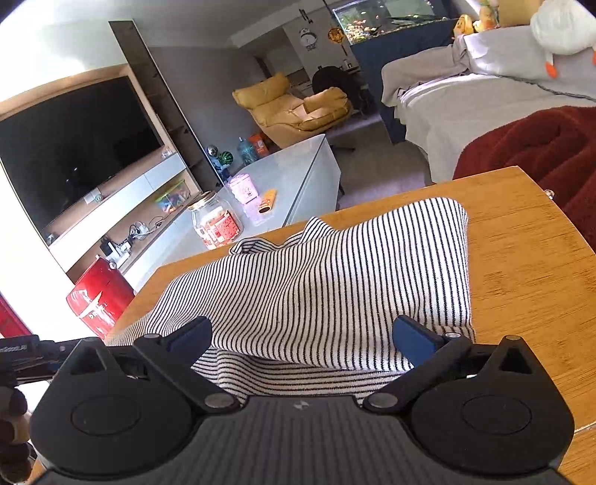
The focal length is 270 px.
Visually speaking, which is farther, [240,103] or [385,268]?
[240,103]

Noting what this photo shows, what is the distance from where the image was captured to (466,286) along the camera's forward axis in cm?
13.7

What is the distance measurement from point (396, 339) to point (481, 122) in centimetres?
75.7

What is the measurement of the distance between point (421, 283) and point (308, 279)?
78mm

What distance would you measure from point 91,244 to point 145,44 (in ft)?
8.325

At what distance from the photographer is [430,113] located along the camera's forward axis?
0.874 meters

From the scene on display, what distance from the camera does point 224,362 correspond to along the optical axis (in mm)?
177

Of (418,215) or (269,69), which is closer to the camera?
(418,215)

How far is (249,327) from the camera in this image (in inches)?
7.31

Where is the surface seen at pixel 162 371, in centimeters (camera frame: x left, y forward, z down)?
(3.7, 6.4, 3.2)

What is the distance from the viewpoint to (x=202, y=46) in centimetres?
340.9

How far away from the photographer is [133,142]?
2.152 metres

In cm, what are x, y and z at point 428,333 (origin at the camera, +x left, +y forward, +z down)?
(-5.0, 9.7, 3.1)

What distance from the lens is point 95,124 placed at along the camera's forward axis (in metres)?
1.764

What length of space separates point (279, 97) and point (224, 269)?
8.872 ft

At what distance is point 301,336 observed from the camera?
0.531ft

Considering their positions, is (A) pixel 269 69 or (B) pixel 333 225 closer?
(B) pixel 333 225

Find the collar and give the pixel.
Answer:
[268, 243]
